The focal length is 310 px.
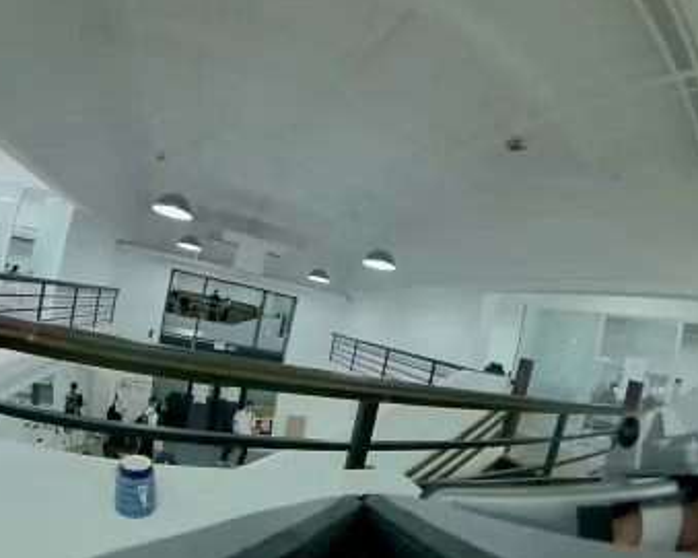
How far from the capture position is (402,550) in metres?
0.069

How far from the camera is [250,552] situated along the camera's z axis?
5.6 centimetres

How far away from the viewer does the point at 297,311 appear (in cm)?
681.2

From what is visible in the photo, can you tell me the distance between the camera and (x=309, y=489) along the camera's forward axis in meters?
0.661

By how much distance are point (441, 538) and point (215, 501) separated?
2.212 ft

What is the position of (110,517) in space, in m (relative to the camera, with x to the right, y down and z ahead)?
(-0.434, 0.391, 0.365)

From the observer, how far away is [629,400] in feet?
7.809

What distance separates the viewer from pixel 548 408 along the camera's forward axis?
4.859 feet

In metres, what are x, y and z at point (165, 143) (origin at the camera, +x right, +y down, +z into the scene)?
(-2.432, -1.914, 3.880)

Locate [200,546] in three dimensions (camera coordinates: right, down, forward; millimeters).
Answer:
(-39, 66, 56)

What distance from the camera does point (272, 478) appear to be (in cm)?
67.4

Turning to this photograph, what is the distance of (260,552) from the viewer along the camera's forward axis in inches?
2.22

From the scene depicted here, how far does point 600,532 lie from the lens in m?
0.064
